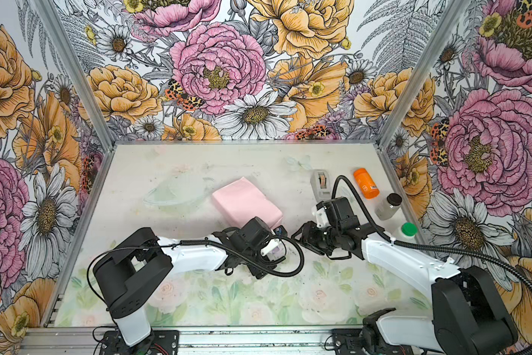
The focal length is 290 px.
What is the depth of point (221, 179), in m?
1.12
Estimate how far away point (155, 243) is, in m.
0.51
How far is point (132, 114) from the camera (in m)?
1.19
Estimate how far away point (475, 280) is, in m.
0.44
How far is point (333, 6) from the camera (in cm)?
87.8
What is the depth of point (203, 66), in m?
1.02
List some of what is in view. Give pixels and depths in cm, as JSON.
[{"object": "orange bottle", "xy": [369, 189], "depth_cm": 103.2}, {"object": "clear bottle black cap", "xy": [394, 199], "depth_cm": 92.3}]
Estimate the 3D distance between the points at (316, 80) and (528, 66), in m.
0.56
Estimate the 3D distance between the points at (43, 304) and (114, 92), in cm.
74.3
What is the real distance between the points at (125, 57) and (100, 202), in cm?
52.5
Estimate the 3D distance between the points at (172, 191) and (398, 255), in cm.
76.0
